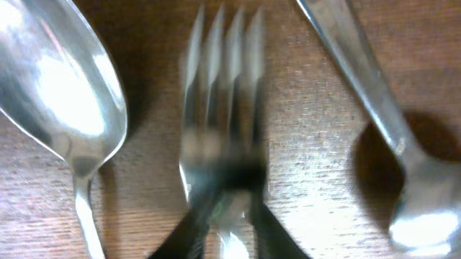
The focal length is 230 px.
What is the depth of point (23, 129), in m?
0.079
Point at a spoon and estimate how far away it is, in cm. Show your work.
Pixel: (63, 99)
Edges: (21, 129), (126, 129)
Size in the image = 126 - 21 = 105 px
True size ~ 3.6 cm
Depth = focal length * true size / size in the image = 230 * 3.6 / 105 = 7.9 cm
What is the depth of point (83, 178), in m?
0.089
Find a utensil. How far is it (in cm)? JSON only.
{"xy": [223, 169], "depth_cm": 8.6}
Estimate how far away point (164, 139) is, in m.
0.085
